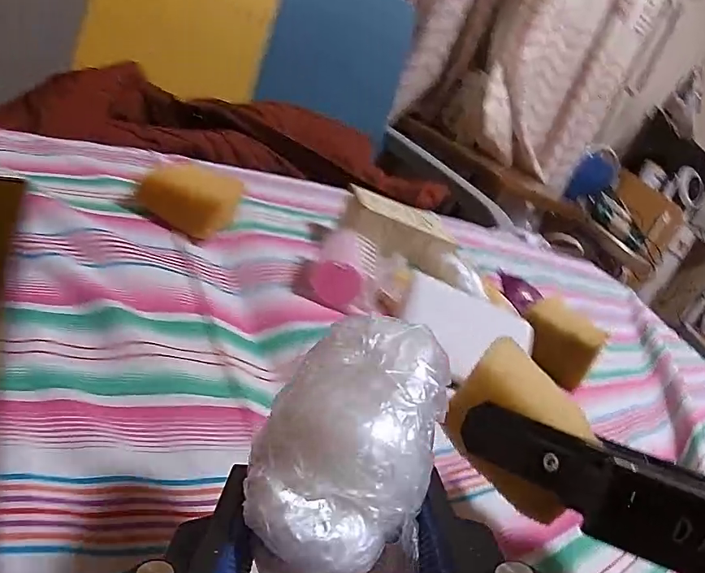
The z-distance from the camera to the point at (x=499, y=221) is 934 mm.
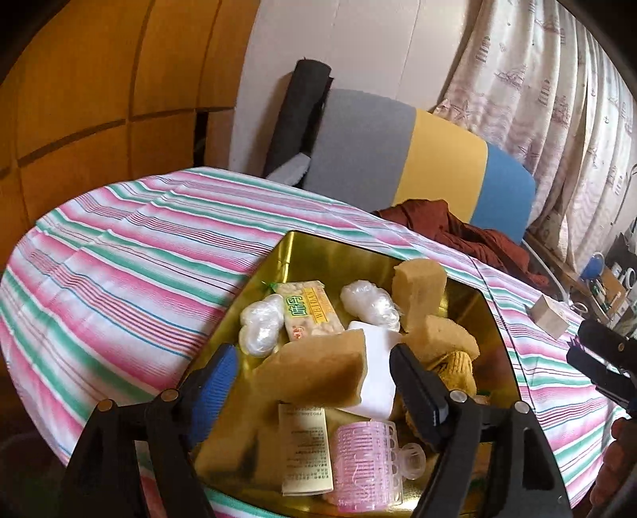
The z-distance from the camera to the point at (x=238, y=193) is 471 mm.
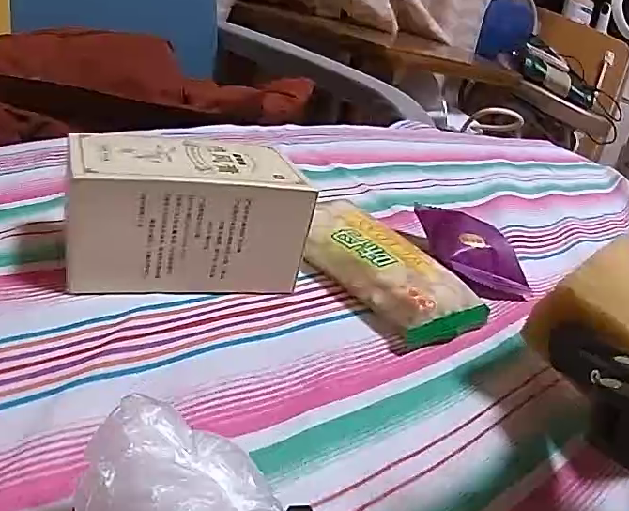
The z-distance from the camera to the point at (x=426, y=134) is 563 mm.
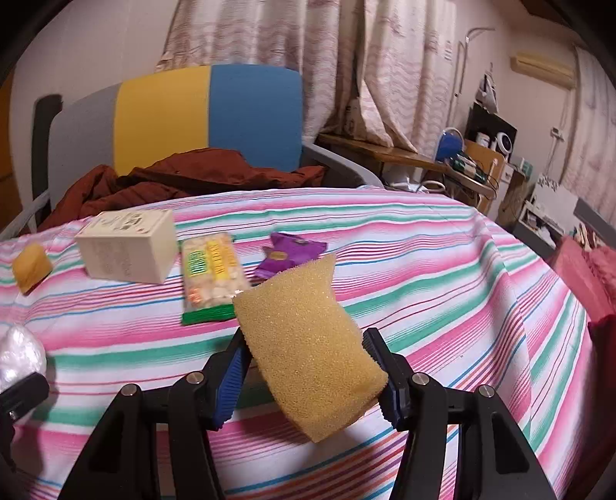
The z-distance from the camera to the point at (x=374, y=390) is 68 mm.
